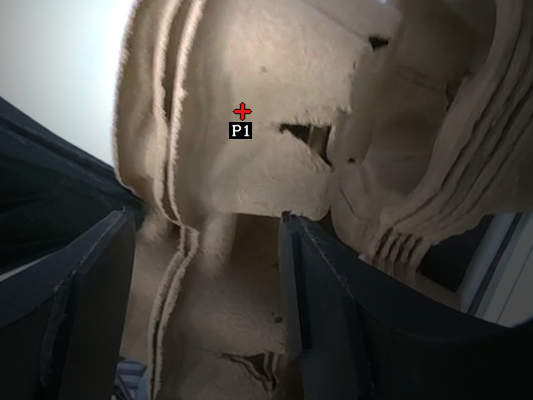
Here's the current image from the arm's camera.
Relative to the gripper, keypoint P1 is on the right.
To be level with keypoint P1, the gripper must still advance 3.1 cm.
